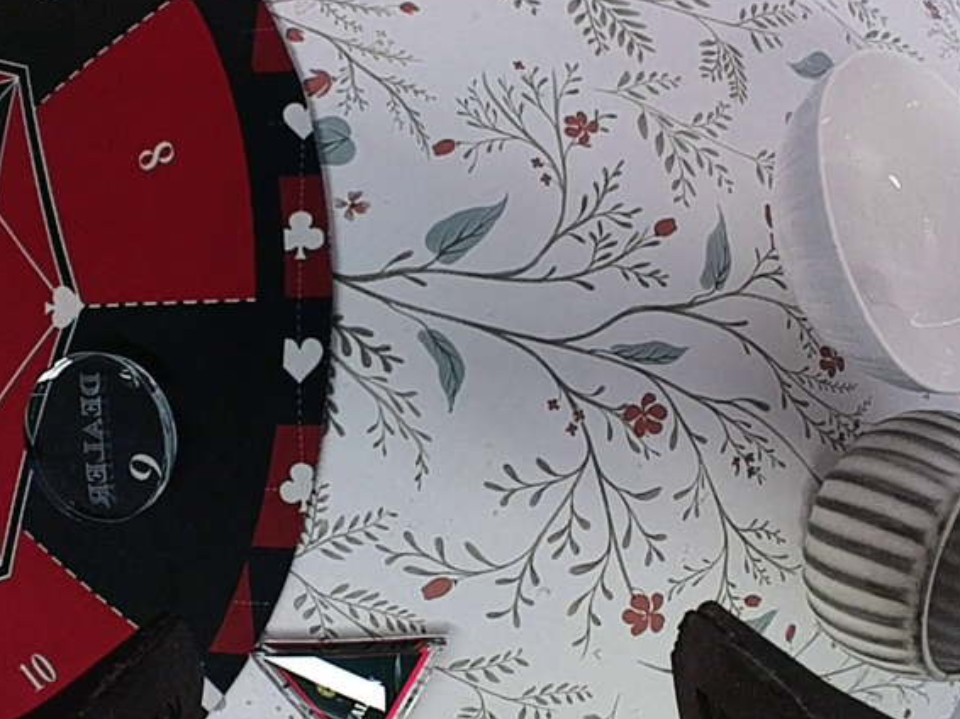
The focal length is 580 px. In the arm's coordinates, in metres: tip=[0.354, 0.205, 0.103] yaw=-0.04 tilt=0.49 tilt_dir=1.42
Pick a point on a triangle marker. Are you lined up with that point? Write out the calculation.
Triangle marker: at (353, 682)
Where the gripper would land: (420, 521)
Gap right in the picture: about -0.026 m
Gap up in the picture: about -0.059 m
Picture right, in the arm's axes = (cos(yaw), sin(yaw)) = (cos(-0.04), sin(-0.04)) = (0.999, -0.040)
Picture up, in the arm's axes = (-sin(yaw), cos(yaw)) = (0.040, 0.999)
Move = gap right * picture right + gap up * picture up = -0.026 * (0.999, -0.040) + (-0.059) * (0.040, 0.999) = (-0.028, -0.058) m
Target = tip + move = (0.354, 0.205) + (-0.028, -0.058) = (0.326, 0.147) m
Length of the move = sqrt((-0.028)^2 + (-0.058)^2) = 0.064 m
Lined up (within 0.02 m)? 0.064 >= 0.02, so no
